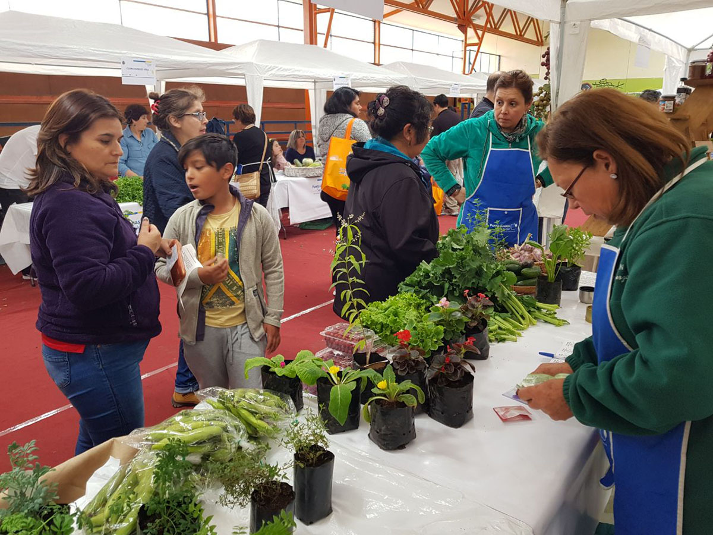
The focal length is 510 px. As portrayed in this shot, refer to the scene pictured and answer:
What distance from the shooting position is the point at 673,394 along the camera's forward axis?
0.96 meters

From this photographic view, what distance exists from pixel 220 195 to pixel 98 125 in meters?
0.62

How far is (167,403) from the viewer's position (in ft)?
10.6

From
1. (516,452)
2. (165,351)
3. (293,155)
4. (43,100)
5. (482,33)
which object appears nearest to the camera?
(516,452)

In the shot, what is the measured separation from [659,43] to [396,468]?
7.92 meters

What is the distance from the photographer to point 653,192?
1.10 m

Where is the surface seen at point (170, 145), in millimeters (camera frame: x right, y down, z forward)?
(-997, -653, 2744)

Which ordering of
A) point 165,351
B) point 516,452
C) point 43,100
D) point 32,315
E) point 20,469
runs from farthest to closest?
point 43,100 → point 32,315 → point 165,351 → point 516,452 → point 20,469

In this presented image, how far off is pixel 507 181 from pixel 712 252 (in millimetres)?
2397

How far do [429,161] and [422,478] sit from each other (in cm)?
269

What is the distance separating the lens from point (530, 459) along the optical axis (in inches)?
51.0

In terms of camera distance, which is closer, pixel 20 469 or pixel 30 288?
pixel 20 469

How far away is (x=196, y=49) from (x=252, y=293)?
230 inches

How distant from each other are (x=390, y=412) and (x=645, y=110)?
2.98ft

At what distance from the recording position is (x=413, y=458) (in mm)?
1301

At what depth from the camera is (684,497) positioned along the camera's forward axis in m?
1.11

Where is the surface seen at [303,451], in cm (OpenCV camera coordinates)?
(-11, 40, 111)

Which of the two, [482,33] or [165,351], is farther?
[482,33]

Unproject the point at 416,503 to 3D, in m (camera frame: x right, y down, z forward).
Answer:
(0.13, 0.52, 1.14)

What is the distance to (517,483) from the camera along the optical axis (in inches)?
47.6

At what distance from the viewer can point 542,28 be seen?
26.0 metres

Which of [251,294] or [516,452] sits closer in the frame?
[516,452]

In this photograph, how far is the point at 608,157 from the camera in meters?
1.12
